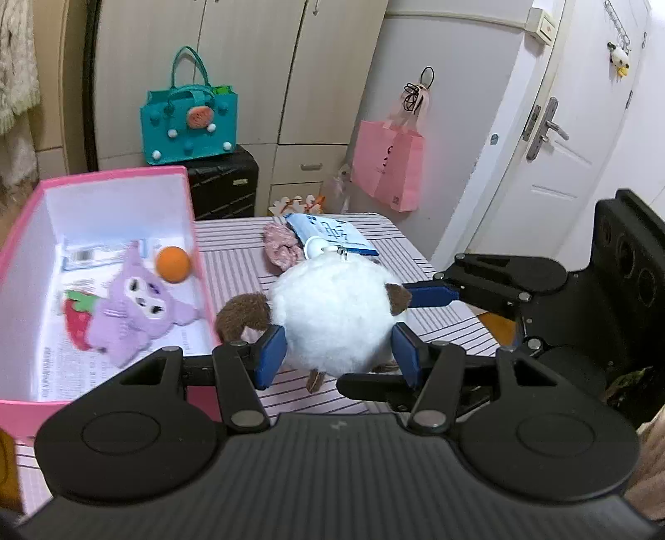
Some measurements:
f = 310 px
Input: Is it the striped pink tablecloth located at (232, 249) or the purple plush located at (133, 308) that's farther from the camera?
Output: The striped pink tablecloth.
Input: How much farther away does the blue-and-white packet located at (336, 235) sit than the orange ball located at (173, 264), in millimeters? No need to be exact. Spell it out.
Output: One hundred thirty-four millimetres.
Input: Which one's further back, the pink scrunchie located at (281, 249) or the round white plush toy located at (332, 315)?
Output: The pink scrunchie.
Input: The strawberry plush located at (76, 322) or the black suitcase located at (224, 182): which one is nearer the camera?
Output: The strawberry plush.
